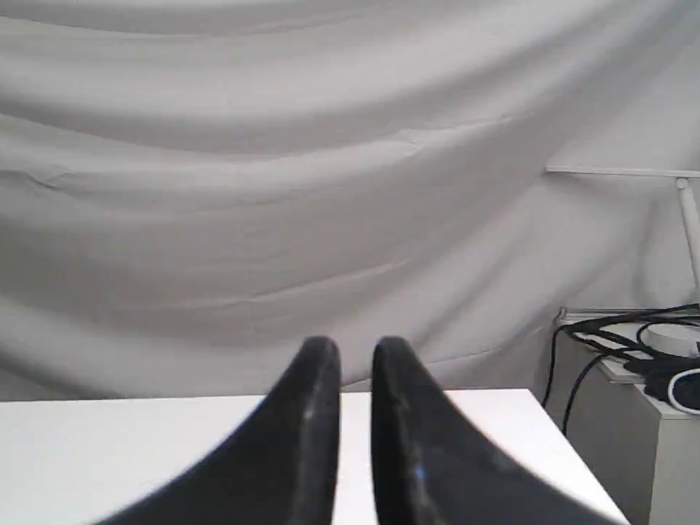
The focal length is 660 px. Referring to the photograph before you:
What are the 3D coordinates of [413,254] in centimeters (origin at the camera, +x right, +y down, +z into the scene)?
(11.0, -1.4, 114.2)

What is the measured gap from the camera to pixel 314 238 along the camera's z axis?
3.546 ft

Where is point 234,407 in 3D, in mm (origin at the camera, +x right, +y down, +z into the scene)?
(-111, 139, 651)

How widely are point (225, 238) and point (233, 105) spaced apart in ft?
0.681

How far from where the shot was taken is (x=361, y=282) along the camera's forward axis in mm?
1130

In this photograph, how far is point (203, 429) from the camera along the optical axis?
60.7 centimetres

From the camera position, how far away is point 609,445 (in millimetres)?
1155

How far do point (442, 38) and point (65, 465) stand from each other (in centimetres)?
77.0

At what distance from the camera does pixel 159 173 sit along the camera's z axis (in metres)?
1.011

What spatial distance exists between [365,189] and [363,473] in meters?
0.592

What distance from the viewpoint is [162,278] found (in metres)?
1.059

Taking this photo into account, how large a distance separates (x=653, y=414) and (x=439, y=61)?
63.9cm

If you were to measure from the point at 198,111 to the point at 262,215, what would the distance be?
186 mm

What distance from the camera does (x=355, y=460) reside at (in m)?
0.562

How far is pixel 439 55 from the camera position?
1.002 m

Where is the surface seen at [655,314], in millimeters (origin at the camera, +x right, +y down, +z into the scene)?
(575, 98, 1267)

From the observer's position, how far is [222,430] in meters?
0.604

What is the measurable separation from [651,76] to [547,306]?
450 millimetres
